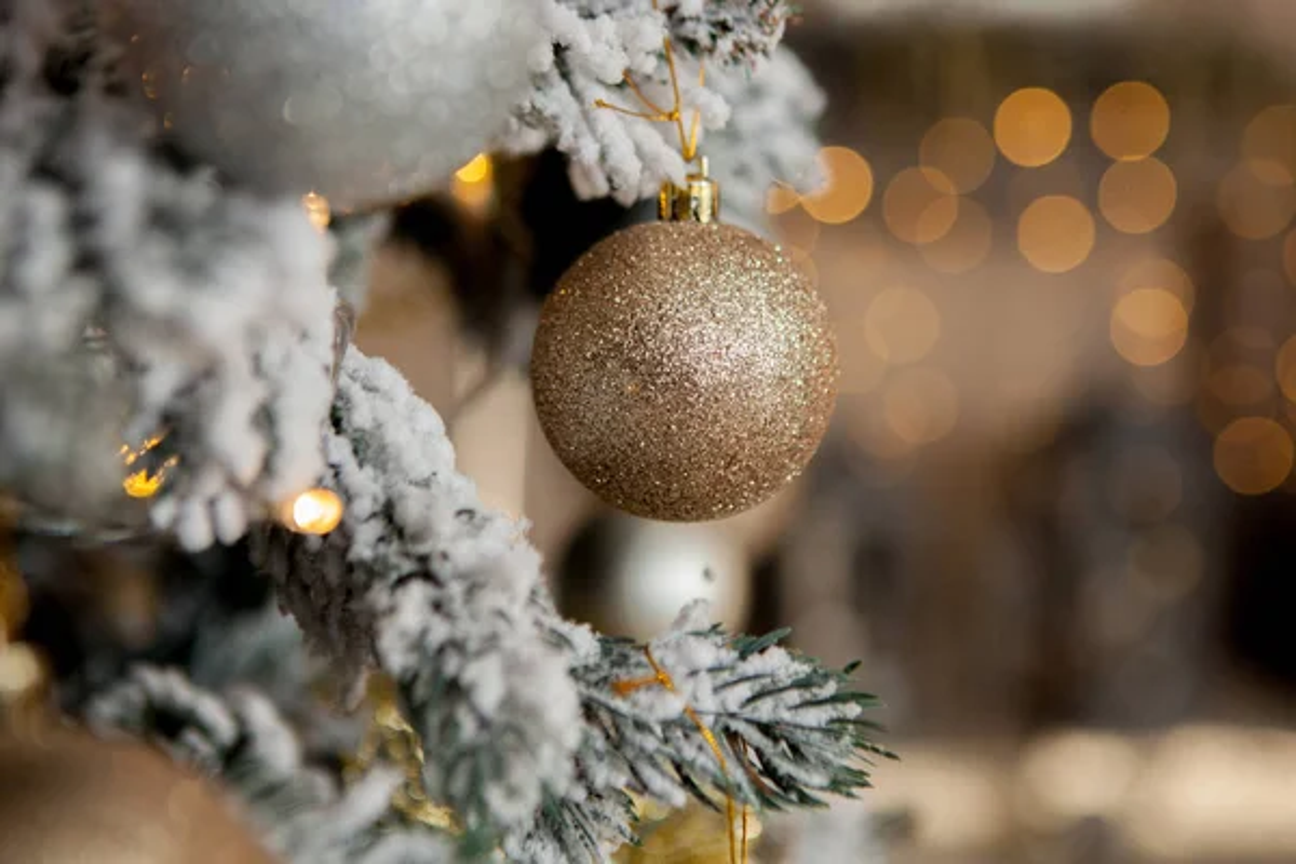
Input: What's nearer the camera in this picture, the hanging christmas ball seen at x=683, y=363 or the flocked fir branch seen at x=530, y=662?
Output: The flocked fir branch
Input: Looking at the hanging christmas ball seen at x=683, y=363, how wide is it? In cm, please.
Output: ~6.2 cm
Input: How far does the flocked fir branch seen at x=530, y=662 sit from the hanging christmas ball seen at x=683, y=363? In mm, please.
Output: ~78 mm
